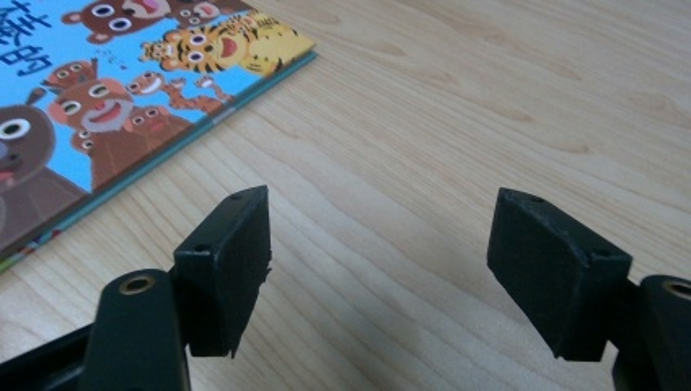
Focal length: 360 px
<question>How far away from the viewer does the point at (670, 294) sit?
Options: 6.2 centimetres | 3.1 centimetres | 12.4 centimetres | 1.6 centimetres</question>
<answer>6.2 centimetres</answer>
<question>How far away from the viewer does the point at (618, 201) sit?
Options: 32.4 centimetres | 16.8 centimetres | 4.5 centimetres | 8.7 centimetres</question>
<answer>16.8 centimetres</answer>
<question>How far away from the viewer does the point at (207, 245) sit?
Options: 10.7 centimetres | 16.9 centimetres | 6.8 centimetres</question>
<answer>6.8 centimetres</answer>
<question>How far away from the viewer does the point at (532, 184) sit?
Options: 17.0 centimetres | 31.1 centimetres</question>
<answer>17.0 centimetres</answer>
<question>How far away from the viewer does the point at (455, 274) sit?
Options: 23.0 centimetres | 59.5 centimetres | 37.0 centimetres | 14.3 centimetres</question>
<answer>14.3 centimetres</answer>
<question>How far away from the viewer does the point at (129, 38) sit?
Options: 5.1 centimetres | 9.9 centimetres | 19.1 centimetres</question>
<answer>19.1 centimetres</answer>
